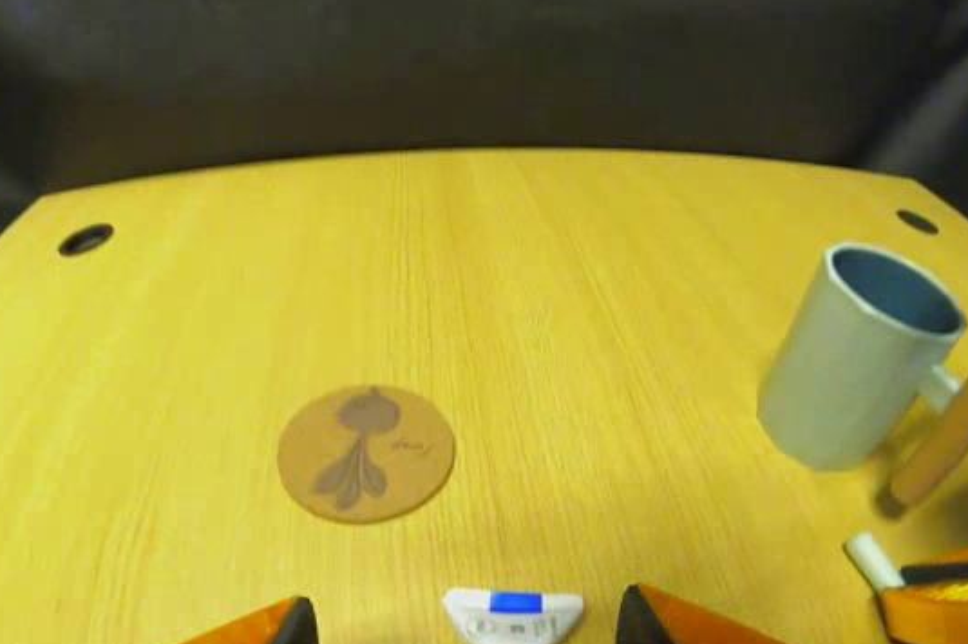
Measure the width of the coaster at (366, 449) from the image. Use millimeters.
Probably around 80 mm.

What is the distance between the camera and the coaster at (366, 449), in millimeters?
About 254 mm from the camera.

